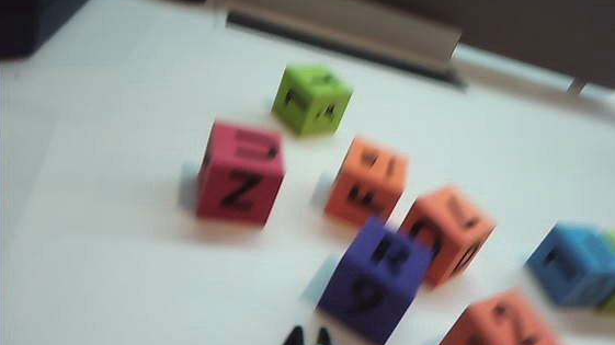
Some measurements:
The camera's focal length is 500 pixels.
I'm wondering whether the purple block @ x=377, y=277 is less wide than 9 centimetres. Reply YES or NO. YES
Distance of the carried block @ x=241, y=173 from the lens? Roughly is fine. 34 centimetres, roughly.
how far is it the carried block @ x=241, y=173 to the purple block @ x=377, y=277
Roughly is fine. 12 centimetres
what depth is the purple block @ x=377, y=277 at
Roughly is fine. Close to 30 centimetres.
